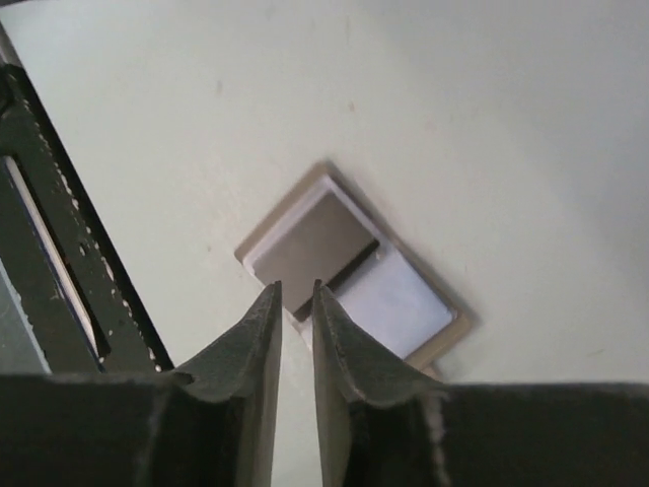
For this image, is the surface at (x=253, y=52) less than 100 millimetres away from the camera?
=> nope
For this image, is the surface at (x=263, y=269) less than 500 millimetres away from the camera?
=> yep
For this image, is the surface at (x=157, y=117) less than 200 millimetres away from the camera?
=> nope
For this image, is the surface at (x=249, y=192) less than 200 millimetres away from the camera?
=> nope
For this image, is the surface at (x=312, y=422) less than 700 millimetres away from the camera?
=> yep
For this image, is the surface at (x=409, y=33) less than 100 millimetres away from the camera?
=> nope
